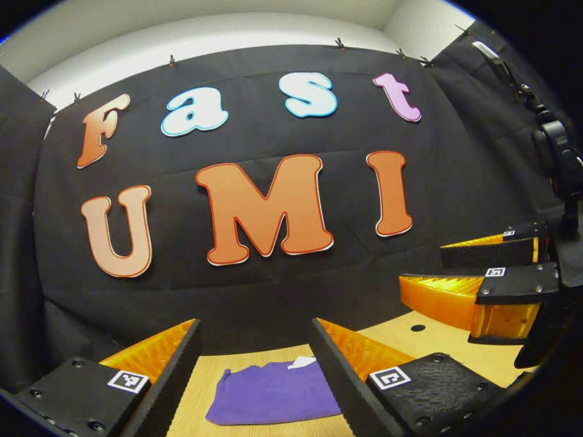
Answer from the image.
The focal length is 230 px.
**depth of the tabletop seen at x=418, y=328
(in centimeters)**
approximately 63.2 cm

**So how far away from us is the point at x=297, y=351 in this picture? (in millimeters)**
approximately 679 mm

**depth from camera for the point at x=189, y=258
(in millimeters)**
approximately 665 mm

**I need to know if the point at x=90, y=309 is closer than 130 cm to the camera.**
yes

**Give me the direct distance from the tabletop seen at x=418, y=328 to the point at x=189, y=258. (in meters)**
approximately 0.844 m

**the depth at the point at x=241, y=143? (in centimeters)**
approximately 71.4 cm

